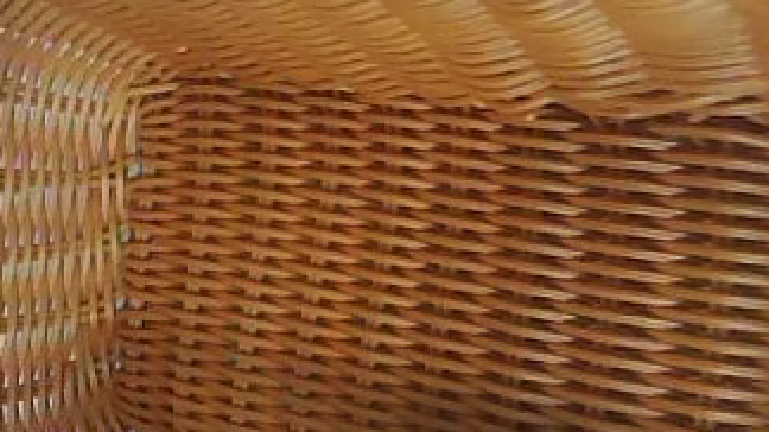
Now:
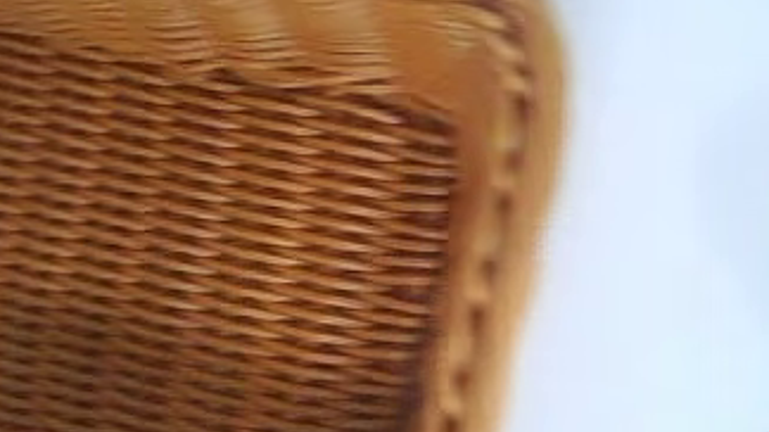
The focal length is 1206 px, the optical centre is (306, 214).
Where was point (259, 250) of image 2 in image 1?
[625, 311]
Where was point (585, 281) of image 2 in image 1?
out of view
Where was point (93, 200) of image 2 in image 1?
[428, 263]
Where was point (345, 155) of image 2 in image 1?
[718, 191]
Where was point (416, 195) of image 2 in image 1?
out of view
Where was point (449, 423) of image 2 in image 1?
out of view
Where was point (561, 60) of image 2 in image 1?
out of view
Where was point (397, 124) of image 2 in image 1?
out of view
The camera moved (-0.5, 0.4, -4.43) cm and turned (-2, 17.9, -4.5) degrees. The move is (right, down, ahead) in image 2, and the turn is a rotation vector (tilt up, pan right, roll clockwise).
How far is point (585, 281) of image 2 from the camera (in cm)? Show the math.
In image 1: out of view, so can't triangulate
Depth by eye ≈ 32.4 cm
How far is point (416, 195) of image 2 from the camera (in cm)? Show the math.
In image 1: out of view, so can't triangulate
Depth by eye ≈ 32.6 cm
